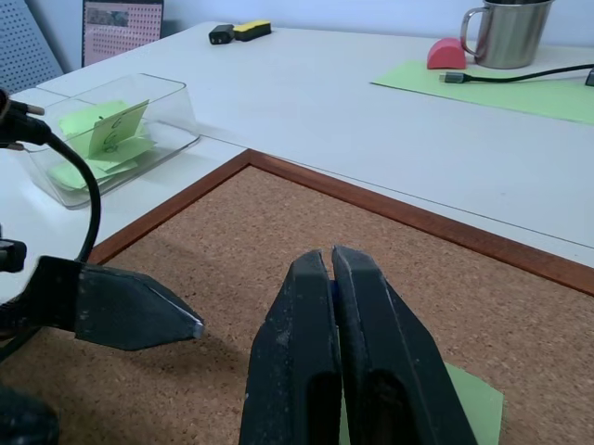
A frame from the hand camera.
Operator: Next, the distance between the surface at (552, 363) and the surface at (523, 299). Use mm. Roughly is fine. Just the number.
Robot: 33
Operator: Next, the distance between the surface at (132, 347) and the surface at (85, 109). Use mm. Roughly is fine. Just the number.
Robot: 285
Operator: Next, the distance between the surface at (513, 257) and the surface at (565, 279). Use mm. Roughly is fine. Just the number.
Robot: 25
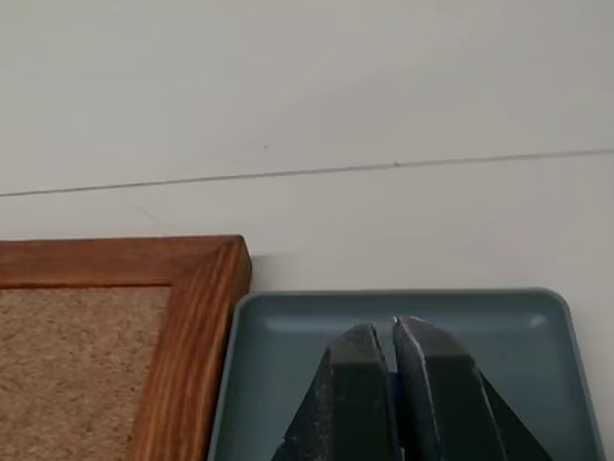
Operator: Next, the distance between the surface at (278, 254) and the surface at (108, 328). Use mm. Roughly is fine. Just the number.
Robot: 59
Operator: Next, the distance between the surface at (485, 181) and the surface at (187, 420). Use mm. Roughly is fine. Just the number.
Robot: 136
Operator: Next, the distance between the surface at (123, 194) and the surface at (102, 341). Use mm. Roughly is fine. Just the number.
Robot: 76
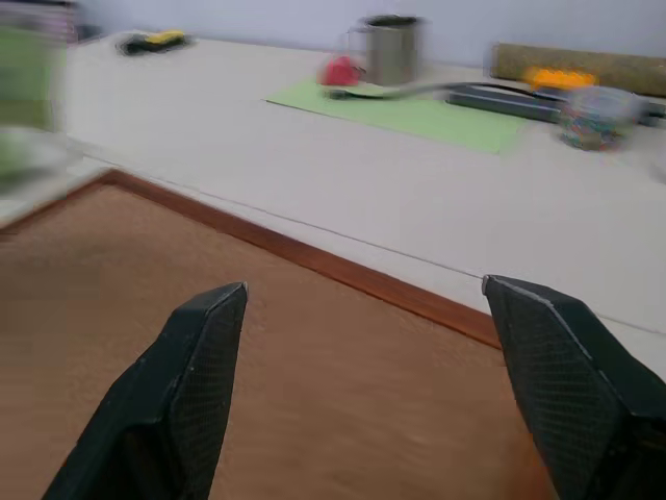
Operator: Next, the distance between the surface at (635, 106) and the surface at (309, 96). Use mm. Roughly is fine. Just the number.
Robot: 322
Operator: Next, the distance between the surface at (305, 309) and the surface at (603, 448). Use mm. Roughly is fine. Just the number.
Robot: 176
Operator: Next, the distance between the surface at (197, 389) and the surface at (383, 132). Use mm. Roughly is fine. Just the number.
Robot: 377
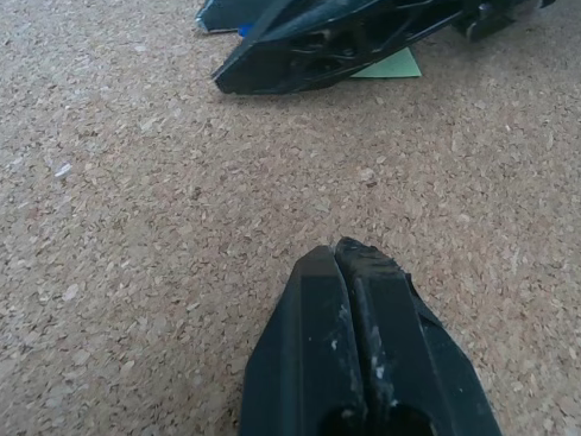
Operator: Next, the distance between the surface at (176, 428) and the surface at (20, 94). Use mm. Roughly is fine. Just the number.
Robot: 107
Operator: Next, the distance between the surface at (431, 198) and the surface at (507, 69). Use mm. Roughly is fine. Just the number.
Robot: 67
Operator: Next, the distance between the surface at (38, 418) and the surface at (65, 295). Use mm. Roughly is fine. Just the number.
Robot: 25
